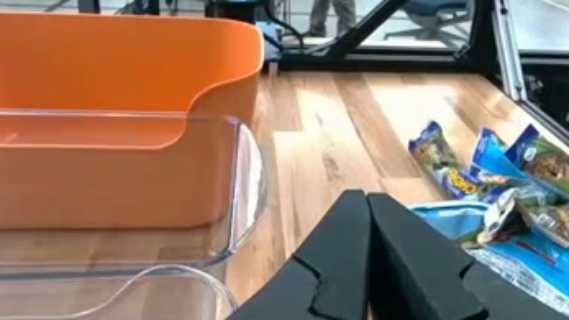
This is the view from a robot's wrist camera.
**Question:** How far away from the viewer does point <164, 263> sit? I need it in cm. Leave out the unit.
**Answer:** 37.9

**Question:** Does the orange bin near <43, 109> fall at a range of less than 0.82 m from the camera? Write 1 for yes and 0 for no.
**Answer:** 1

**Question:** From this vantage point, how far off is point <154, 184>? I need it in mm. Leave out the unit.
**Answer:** 367

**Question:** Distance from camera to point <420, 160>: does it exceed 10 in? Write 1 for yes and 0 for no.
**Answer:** 1

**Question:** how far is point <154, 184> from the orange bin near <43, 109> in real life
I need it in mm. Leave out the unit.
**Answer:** 237

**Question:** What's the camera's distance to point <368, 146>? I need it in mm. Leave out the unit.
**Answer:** 535

